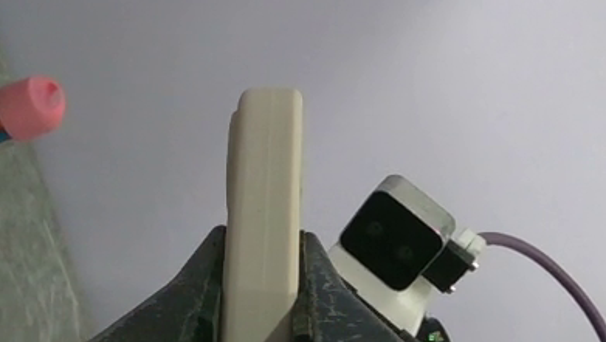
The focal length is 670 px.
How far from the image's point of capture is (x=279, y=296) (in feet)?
0.332

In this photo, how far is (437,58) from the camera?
33.36 inches

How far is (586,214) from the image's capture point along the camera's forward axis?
86.8 cm

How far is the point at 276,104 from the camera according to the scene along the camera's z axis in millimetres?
117

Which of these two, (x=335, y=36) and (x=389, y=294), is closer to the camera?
(x=389, y=294)

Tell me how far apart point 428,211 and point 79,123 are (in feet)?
2.039

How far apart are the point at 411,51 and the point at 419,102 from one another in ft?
0.215

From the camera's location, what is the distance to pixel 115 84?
0.835 metres

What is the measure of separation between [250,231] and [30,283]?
60.0 centimetres

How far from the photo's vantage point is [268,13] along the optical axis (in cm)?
84.1

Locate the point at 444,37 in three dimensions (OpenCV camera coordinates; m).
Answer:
(0.179, -0.169, 0.848)

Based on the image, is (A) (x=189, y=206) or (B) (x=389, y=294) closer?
(B) (x=389, y=294)

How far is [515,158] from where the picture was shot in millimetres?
856

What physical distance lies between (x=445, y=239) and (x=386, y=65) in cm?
55.8

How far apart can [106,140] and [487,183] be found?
1.587 ft

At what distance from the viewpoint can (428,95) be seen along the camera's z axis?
0.847m

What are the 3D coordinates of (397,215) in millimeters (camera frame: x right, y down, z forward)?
(44, 21, 315)

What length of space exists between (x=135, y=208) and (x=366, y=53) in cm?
34.8

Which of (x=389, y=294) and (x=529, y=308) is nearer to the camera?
(x=389, y=294)

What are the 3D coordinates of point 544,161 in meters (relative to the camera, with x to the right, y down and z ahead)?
(0.310, -0.012, 0.860)

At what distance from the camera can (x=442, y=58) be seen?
2.782 ft
